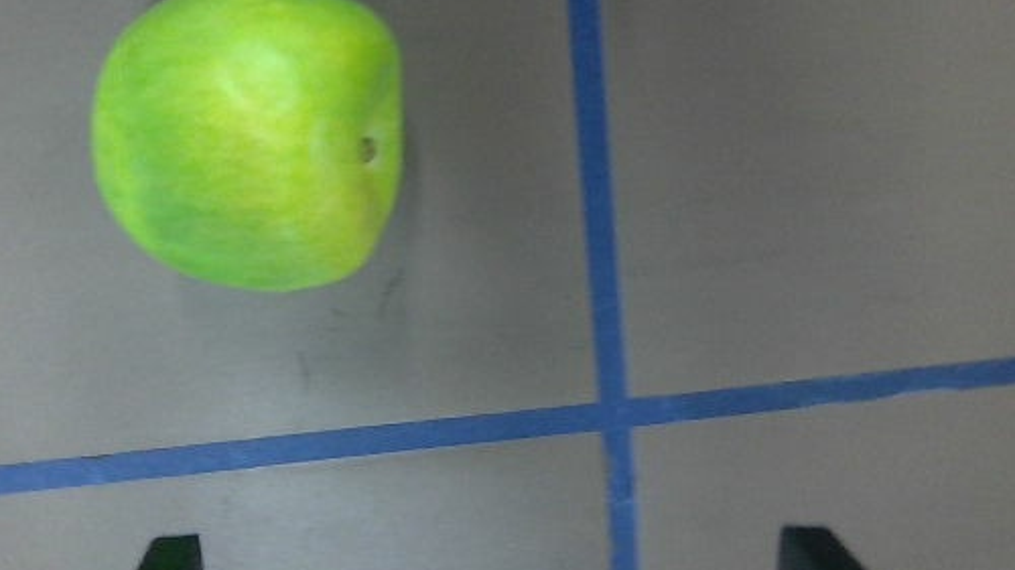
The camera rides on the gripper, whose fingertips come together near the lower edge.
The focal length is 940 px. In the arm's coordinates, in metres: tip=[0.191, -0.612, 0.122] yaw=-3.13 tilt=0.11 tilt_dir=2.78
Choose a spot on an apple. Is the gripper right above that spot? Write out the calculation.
Apple: at (258, 149)
Where the gripper would land: (409, 328)
Gap right in the image ≈ -0.040 m
Gap up in the image ≈ 0.063 m
Image right, in the arm's axes = (cos(yaw), sin(yaw)) = (cos(-3.13), sin(-3.13)) = (-1.000, -0.012)
Image up, in the arm's axes = (-sin(yaw), cos(yaw)) = (0.012, -1.000)
Move = gap right × image right + gap up × image up = -0.040 × (-1.000, -0.012) + 0.063 × (0.012, -1.000) = (0.041, -0.063) m
Target = tip + move = (0.191, -0.612) + (0.041, -0.063) = (0.232, -0.675) m
Length of the move = √(0.041² + (-0.063)²) = 0.075 m
Lined up (within 0.02 m)? 0.075 ≥ 0.02, so no
